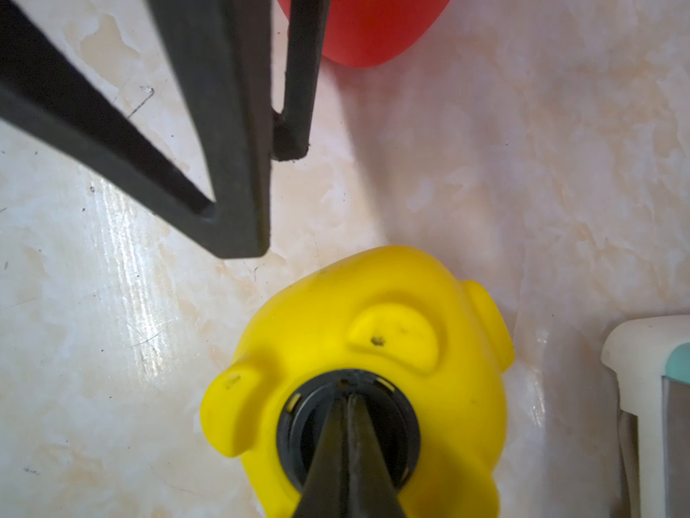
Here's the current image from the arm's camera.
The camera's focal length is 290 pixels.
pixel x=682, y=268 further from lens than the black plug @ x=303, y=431 yes
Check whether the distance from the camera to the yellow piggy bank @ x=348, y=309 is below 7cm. no
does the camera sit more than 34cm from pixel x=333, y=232 no
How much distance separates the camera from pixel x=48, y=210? 16.9cm from the camera.
